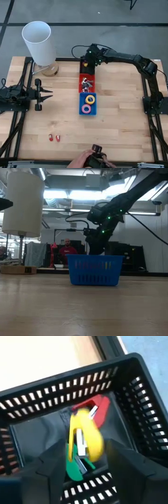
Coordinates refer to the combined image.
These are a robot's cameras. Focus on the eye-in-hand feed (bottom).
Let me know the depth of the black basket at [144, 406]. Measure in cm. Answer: It's 15.0 centimetres away.
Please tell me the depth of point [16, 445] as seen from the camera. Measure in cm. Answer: That's 15.7 centimetres.
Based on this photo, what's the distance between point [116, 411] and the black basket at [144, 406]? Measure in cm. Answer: My estimate is 3.7 centimetres.
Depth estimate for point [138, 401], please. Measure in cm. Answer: Approximately 15.5 centimetres.
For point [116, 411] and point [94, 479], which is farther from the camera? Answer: Point [116, 411] is the more distant one.
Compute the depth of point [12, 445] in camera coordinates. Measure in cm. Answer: Somewhere near 15.3 centimetres.
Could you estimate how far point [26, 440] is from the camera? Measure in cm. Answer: Maybe 16.1 centimetres.
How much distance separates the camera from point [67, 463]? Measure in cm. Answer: Depth: 14.9 centimetres.
